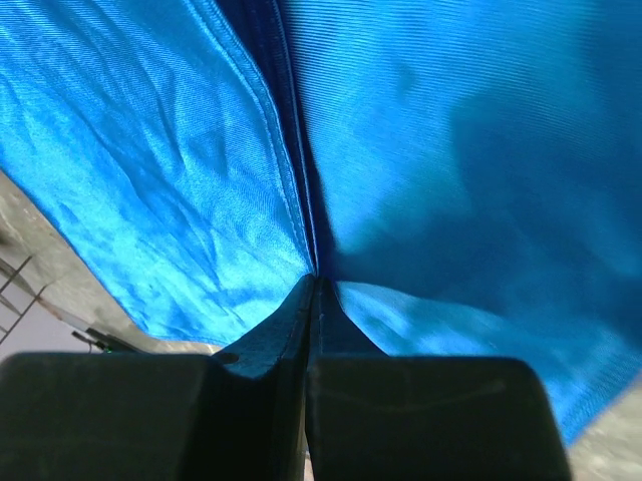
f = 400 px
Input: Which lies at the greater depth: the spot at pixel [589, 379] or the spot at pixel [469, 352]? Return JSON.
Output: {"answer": "spot at pixel [469, 352]"}
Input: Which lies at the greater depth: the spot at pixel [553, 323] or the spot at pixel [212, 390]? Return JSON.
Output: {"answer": "spot at pixel [553, 323]"}
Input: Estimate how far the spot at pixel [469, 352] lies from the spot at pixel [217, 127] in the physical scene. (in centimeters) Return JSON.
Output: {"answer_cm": 12.3}
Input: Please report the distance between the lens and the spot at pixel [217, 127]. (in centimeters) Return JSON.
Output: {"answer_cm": 12.4}
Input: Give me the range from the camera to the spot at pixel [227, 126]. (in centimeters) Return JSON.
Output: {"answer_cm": 12.2}
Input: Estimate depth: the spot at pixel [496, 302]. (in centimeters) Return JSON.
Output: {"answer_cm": 12.6}
